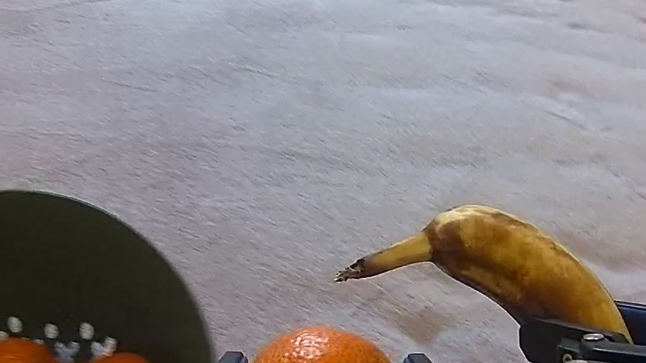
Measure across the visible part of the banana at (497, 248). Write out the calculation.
Actual span ~ 3.6 cm
Edges: (486, 296), (506, 212)
Span in pixels = sqrt((506 - 486)**2 + (296 - 212)**2) = 86 px
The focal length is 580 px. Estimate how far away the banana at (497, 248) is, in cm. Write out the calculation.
Distance from the camera = focal length * actual span / span in pixels = 580 * 3.6 / 86 = 24.3 cm
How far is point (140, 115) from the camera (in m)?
0.420
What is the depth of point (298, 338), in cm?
13.7
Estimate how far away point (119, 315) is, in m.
0.251
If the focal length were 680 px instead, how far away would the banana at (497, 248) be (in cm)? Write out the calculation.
Distance from the camera = focal length * actual span / span in pixels = 680 * 3.6 / 86 = 28.5 cm
